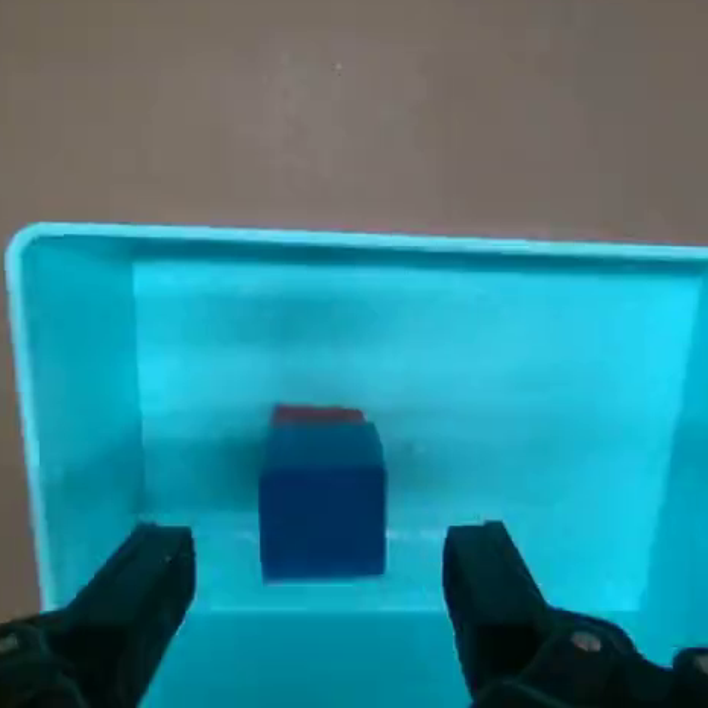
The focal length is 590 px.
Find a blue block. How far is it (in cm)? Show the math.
Location: (322, 479)
Endpoints: (260, 501), (385, 501)
Size in pixels = 385 - 260 = 125 px
Real size: about 4.8 cm
Depth = focal length * real size / size in pixels = 590 * 4.8 / 125 = 22.7 cm
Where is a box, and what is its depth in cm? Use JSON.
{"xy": [626, 403], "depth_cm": 32.8}
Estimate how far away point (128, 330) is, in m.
0.29
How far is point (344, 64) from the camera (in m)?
0.28
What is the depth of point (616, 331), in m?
0.32
